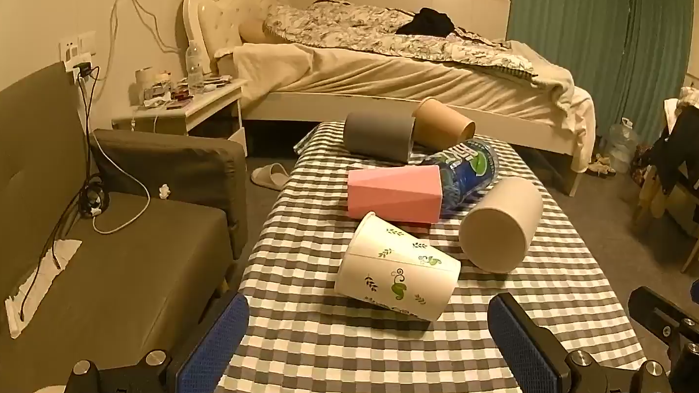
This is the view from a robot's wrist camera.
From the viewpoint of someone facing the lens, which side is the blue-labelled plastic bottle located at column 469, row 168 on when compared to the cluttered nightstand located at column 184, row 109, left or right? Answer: left
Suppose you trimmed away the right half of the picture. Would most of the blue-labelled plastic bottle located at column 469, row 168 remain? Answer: no
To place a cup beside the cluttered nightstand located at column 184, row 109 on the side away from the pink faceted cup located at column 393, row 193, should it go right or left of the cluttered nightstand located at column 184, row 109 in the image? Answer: left
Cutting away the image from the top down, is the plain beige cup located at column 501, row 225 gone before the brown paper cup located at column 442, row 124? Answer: no
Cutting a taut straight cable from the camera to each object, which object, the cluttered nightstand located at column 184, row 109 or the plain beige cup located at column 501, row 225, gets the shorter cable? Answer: the plain beige cup
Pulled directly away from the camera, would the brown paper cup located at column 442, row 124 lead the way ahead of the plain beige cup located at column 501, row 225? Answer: yes
